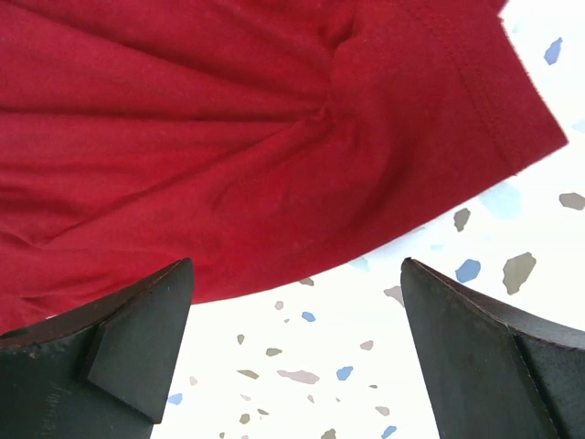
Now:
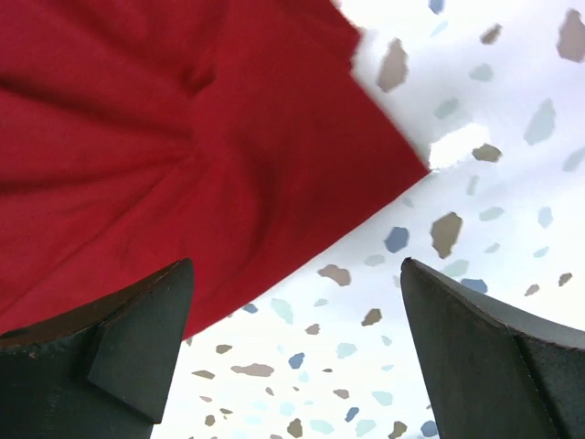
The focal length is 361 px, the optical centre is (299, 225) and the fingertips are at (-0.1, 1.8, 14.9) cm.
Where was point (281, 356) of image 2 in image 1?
[329, 367]
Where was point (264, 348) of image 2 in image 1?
[313, 357]
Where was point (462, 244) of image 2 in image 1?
[530, 283]
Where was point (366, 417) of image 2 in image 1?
[402, 436]
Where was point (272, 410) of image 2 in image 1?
[310, 417]
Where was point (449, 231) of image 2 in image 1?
[521, 270]
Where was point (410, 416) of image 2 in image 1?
out of view
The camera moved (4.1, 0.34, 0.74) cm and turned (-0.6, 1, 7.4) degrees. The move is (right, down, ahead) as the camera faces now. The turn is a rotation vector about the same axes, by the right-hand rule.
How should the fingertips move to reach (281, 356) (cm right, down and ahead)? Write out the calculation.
In image 1: (329, 367)
Lens distortion: small
With the camera's turn undone = (329, 367) rotated by (0.6, -1, -7.4) degrees = (340, 358)
Disparity in x = 340 - 281 = 59 px
Pixels from centre = 340 - 299 = 41 px
Depth = (focal length * move right - pixels from centre * move ahead) / disparity = (361 * 4.1 - 41 * 0.74) / 59 = (1480.1 - 30.34) / 59 = 1449.76 / 59 = 24.6 cm
Right of the camera = (x - centre x) * depth / focal length = (281 - 299) * 24.6 / 361 = -1.2 cm
Down from the camera = (y - centre y) * depth / focal length = (356 - 225) * 24.6 / 361 = 8.9 cm
Offset = (right, down, depth) - fingertips = (-1.2, 8.9, 24.6) - (-0.1, 1.8, 14.9) = (-1.1, 7.1, 9.7) cm
Between the fingers? no
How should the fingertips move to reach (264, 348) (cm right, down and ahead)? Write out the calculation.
In image 1: (313, 357)
Lens distortion: small
With the camera's turn undone = (313, 357) rotated by (0.6, -1, -7.4) degrees = (323, 350)
Disparity in x = 323 - 264 = 59 px
Pixels from centre = 323 - 299 = 24 px
Depth = (focal length * move right - pixels from centre * move ahead) / disparity = (361 * 4.1 - 24 * 0.74) / 59 = (1480.1 - 17.76) / 59 = 1462.34 / 59 = 24.8 cm
Right of the camera = (x - centre x) * depth / focal length = (264 - 299) * 24.8 / 361 = -2.4 cm
Down from the camera = (y - centre y) * depth / focal length = (348 - 225) * 24.8 / 361 = 8.4 cm
Offset = (right, down, depth) - fingertips = (-2.4, 8.4, 24.8) - (-0.1, 1.8, 14.9) = (-2.3, 6.6, 9.9) cm
Between the fingers? no
